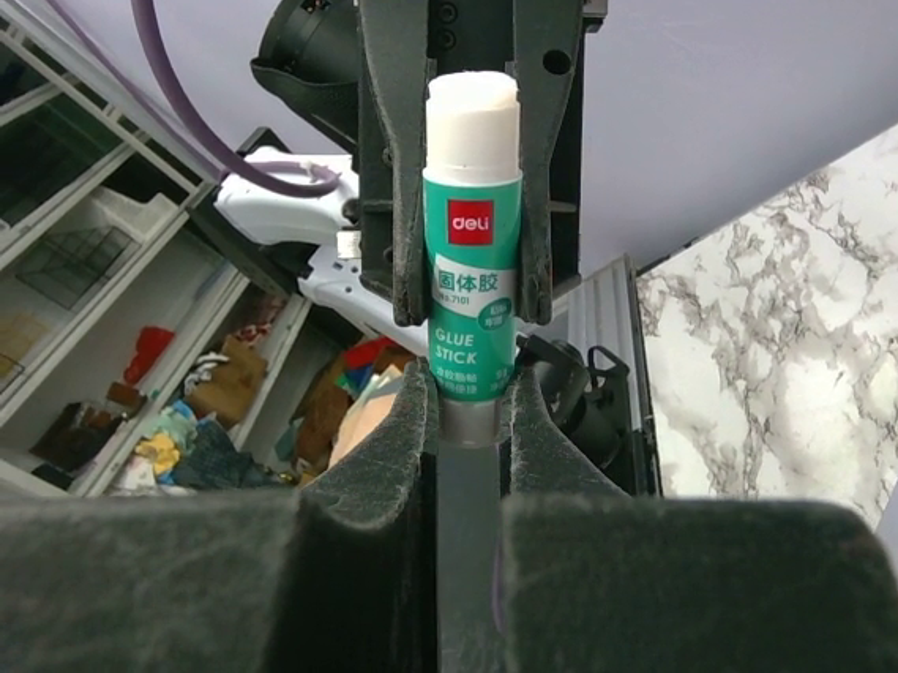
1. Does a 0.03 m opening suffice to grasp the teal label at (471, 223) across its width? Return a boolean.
True
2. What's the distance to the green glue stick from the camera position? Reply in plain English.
Estimated at 0.112 m.
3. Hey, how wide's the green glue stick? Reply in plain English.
Around 0.018 m, I'd say.
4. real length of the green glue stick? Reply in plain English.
That's around 0.075 m.
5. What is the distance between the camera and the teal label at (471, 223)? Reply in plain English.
0.114 m from the camera.
